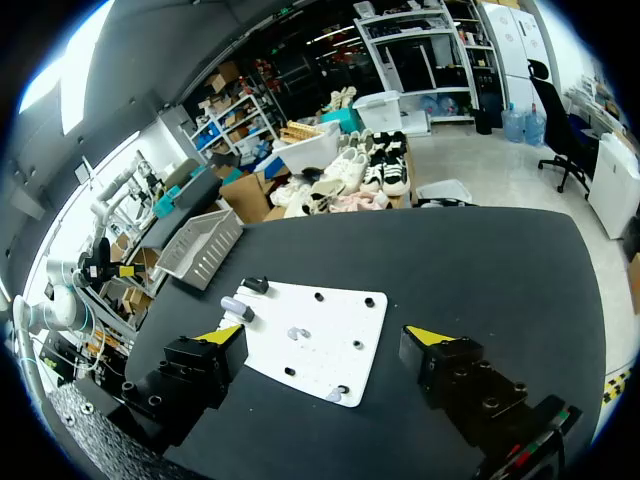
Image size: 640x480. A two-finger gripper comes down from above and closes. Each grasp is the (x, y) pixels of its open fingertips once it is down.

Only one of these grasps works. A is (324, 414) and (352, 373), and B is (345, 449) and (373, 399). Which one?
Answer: A

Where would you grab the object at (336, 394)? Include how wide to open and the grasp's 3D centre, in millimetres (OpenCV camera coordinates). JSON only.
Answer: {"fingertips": [[323, 411], [353, 375]], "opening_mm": 59, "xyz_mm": [17, 171, 210]}

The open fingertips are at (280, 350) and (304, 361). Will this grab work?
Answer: No

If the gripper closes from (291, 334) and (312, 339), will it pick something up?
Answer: Yes

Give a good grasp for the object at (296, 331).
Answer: [[299, 350], [303, 324]]

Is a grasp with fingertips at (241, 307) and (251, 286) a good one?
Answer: No

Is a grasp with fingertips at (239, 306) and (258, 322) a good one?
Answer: No

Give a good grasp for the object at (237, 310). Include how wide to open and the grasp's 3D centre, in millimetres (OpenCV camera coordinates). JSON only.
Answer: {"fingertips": [[235, 322], [246, 301]], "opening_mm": 44, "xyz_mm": [-144, 106, 337]}

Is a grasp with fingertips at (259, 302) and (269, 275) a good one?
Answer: Yes

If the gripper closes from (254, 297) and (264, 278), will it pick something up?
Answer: Yes

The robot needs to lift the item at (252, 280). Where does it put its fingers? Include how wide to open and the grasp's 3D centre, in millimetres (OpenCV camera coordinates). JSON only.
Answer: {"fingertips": [[250, 301], [267, 274]], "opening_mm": 63, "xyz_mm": [-123, 70, 381]}

